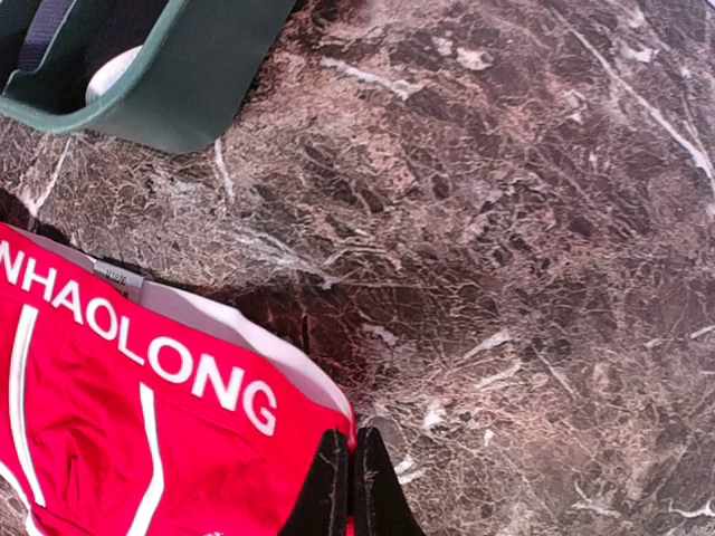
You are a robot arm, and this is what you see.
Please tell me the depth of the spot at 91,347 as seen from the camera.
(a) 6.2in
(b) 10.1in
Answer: a
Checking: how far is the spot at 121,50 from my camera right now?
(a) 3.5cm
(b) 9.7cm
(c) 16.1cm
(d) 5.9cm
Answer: b
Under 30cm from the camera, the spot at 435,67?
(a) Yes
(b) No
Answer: a
